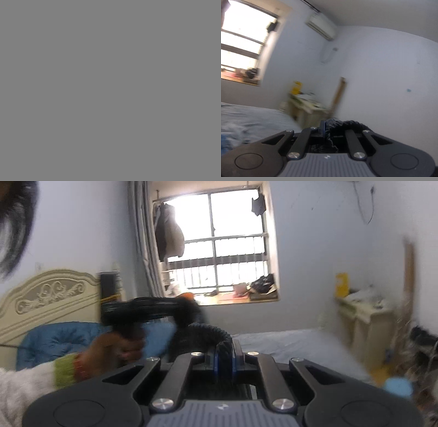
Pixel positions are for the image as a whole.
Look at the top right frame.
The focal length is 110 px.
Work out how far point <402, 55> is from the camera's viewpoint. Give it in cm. ~164.5 cm
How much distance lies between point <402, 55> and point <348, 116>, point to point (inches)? ~61.2 in
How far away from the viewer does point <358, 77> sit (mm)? ~2126 mm
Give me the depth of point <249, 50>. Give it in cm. ~223.9 cm
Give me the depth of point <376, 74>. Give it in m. ~1.912 m
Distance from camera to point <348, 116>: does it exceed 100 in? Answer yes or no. No
